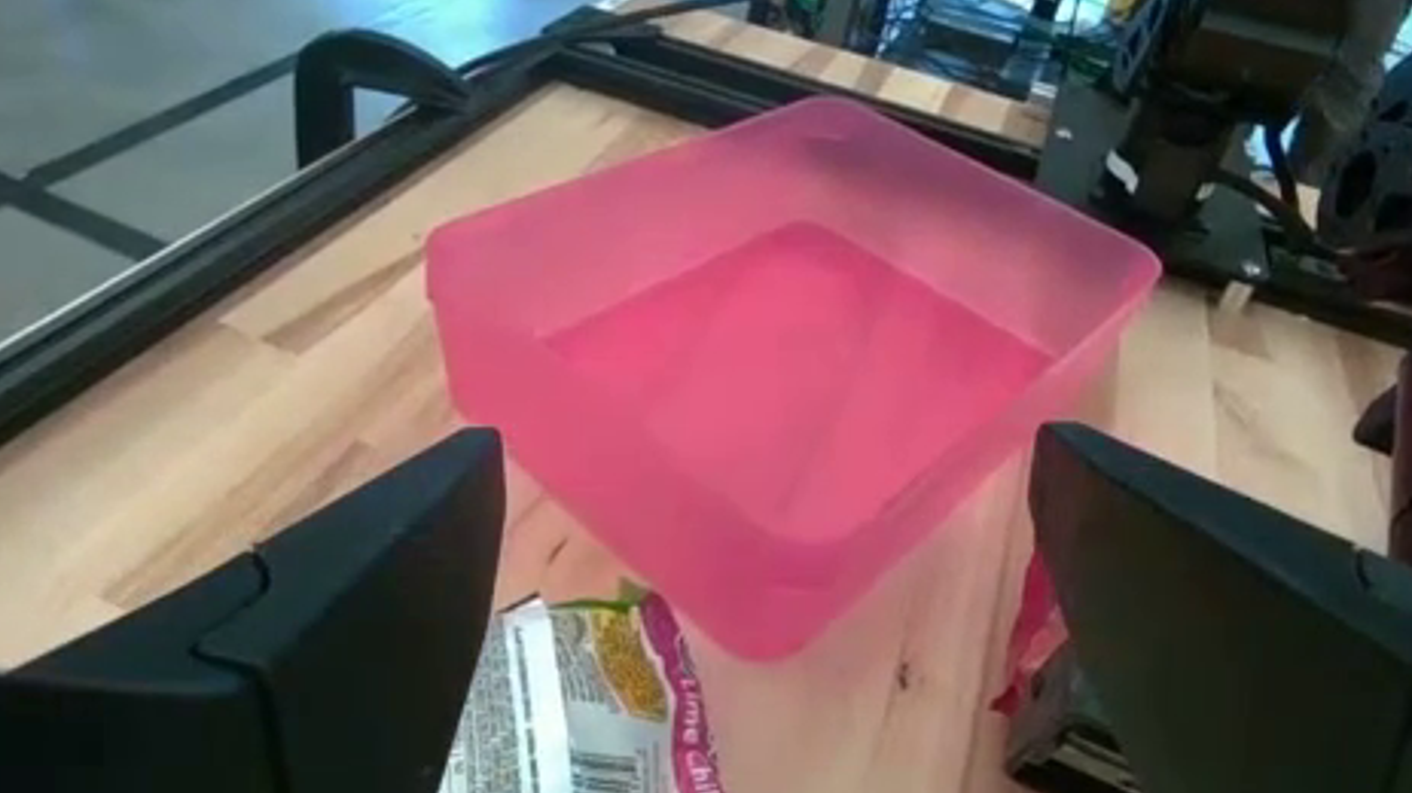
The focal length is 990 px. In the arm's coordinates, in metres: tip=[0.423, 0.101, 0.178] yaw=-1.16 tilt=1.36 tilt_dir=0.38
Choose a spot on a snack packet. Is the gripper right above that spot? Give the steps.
Snack packet: at (584, 718)
Spot straight below the gripper: below the image
Offset right in the image ≈ -0.019 m
Offset up in the image ≈ 0.065 m
Image right, in the arm's axes = (cos(yaw), sin(yaw)) = (cos(-1.16), sin(-1.16)) = (0.399, -0.917)
Image up, in the arm's axes = (-sin(yaw), cos(yaw)) = (0.917, 0.399)
Move = offset right · image right + offset up · image up = -0.019 · (0.399, -0.917) + 0.065 · (0.917, 0.399) = (0.052, 0.043) m
Goal = tip + move = (0.423, 0.101) + (0.052, 0.043) = (0.475, 0.144) m
Length of the move = √(0.052² + 0.043²) = 0.067 m
Lined up (within 0.02 m)? 0.067 ≥ 0.02, so no
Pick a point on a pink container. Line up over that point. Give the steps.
Pink container: at (782, 364)
Spot straight below the gripper: below the image
Offset right in the image ≈ 0.050 m
Offset up in the image ≈ 0.265 m
Image right, in the arm's axes = (cos(yaw), sin(yaw)) = (cos(-1.16), sin(-1.16)) = (0.399, -0.917)
Image up, in the arm's axes = (-sin(yaw), cos(yaw)) = (0.917, 0.399)
Move = offset right · image right + offset up · image up = 0.050 · (0.399, -0.917) + 0.265 · (0.917, 0.399) = (0.263, 0.060) m
Goal = tip + move = (0.423, 0.101) + (0.263, 0.060) = (0.686, 0.161) m
Length of the move = √(0.263² + 0.060²) = 0.270 m
Lined up before the move (within 0.02 m)? 0.270 ≥ 0.02, so no
